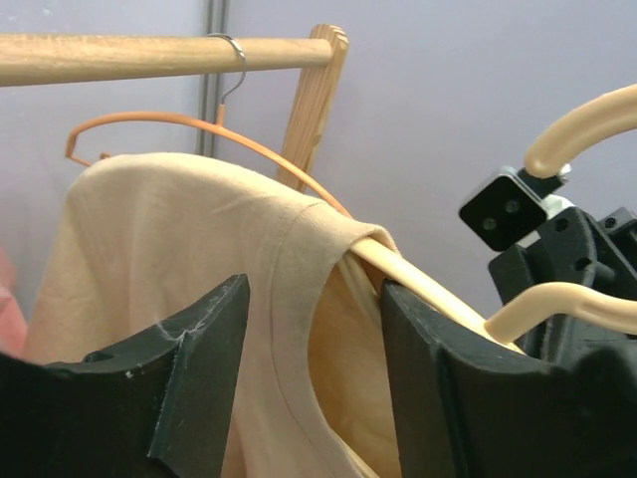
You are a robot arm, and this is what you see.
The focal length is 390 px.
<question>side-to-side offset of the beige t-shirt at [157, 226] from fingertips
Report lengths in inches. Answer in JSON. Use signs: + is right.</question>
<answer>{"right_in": -3.0}</answer>
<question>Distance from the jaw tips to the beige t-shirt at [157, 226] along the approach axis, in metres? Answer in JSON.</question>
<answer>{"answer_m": 0.042}</answer>
